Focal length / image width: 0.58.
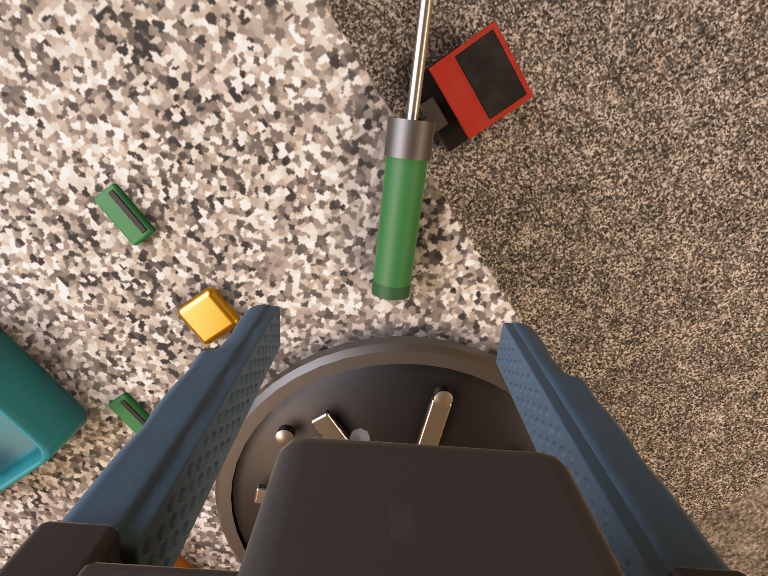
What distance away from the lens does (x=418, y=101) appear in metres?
0.243

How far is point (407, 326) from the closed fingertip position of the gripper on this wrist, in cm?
14.0

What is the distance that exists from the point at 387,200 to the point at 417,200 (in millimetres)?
17

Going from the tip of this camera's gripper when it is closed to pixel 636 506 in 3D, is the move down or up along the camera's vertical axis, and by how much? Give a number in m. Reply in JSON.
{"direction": "down", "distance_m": 0.024}

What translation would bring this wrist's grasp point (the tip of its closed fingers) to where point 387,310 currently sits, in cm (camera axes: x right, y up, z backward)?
(0.0, 0.2, -13.5)

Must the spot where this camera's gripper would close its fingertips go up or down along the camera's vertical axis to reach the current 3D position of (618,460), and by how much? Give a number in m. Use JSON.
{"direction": "down", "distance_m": 0.020}

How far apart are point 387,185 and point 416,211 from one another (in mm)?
22

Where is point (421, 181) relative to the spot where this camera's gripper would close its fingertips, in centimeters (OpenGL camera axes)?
(1.9, 7.7, -8.6)

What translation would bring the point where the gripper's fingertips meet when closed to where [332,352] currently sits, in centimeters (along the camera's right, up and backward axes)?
(-3.6, -2.5, -12.7)

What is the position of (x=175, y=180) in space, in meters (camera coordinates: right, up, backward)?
(-0.127, 0.065, -0.275)

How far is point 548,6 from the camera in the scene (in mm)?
891

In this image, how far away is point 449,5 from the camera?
89.3cm

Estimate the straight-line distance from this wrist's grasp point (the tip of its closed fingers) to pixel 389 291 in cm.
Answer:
10.6

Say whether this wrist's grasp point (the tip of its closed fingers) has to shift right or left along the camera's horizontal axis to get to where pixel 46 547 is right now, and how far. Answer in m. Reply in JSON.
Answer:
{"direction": "left", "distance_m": 0.051}

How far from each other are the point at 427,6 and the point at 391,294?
153 mm

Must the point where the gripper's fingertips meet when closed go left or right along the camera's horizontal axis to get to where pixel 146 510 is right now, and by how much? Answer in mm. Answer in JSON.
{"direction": "left", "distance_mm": 43}

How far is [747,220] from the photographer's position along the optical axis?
103.0 cm

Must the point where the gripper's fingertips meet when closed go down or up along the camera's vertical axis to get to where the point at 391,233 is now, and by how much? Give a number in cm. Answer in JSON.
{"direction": "up", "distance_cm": 4.9}

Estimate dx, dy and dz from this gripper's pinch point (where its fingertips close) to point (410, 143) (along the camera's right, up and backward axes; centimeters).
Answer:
(1.2, 9.4, -7.3)

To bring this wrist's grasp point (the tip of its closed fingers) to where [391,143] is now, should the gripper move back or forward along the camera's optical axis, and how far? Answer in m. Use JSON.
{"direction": "forward", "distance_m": 0.077}
